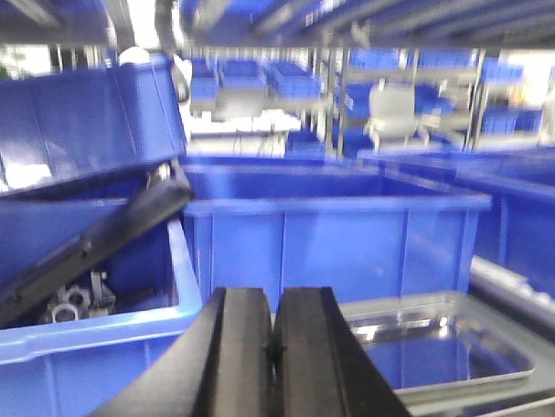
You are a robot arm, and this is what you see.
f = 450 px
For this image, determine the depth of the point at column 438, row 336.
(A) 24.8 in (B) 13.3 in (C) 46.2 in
A
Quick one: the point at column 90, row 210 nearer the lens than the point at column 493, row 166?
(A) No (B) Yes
B
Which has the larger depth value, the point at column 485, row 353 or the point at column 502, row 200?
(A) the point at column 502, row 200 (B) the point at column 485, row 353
A
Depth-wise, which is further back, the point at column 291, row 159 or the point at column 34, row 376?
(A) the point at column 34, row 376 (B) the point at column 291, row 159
B
